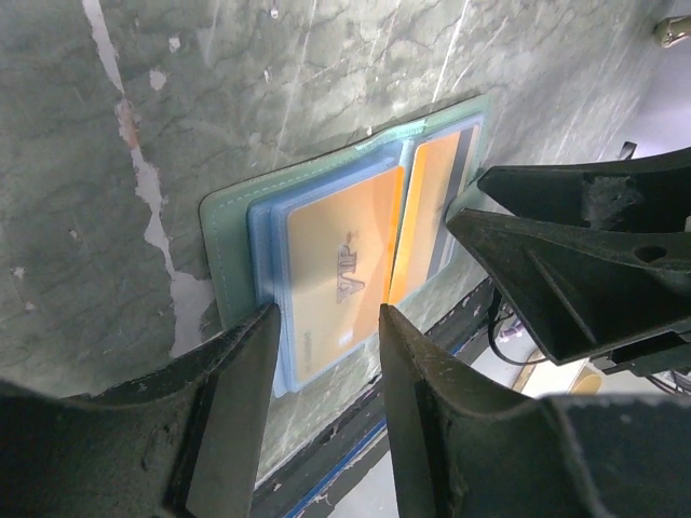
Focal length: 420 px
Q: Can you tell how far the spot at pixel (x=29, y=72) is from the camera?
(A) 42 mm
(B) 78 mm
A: B
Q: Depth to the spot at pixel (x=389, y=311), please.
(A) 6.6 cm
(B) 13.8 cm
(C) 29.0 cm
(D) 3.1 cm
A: B
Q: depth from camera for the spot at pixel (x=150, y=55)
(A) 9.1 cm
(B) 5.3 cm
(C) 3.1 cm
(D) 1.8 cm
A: A
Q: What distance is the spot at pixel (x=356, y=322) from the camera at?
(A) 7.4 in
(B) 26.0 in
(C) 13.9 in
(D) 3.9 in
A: A
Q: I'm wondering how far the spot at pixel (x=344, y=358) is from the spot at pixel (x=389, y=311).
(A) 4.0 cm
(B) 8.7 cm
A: B
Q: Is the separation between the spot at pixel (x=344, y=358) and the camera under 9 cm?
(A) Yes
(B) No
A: B
